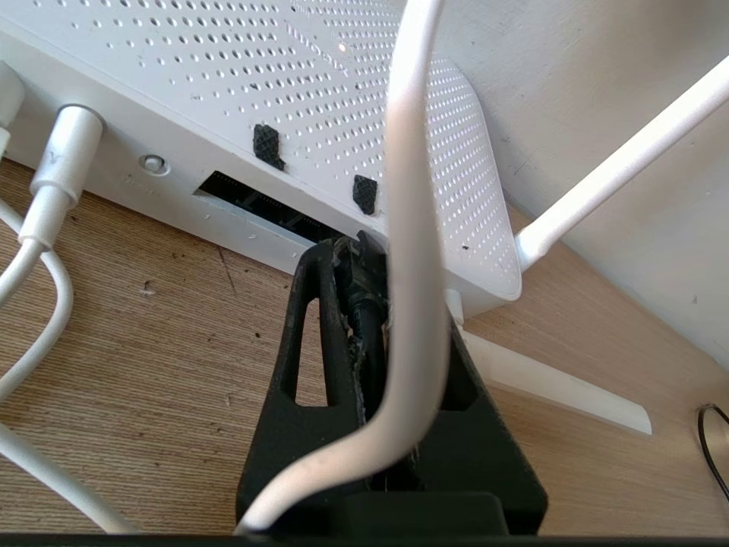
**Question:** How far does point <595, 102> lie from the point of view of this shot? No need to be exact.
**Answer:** 26 cm.

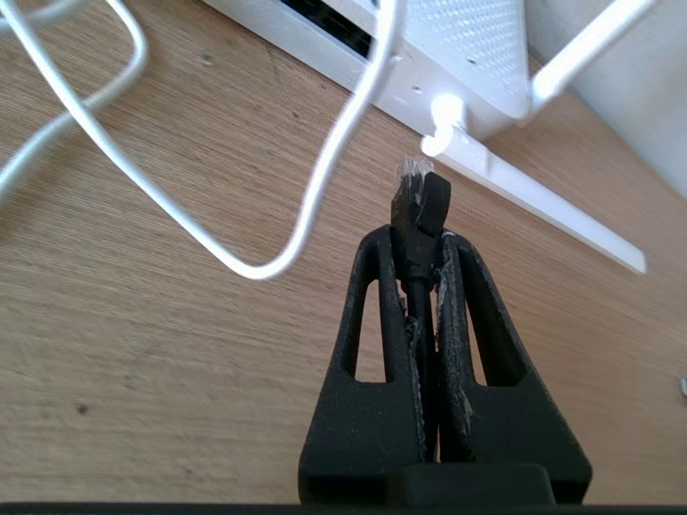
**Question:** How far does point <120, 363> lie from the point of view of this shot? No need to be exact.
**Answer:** 12 cm.

